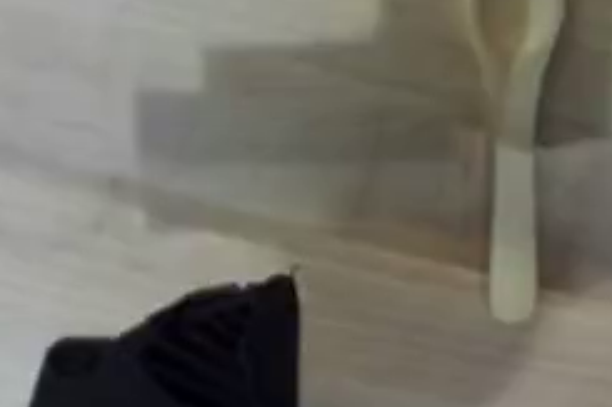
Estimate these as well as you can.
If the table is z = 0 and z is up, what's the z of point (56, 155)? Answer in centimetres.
0.0
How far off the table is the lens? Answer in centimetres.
23.0
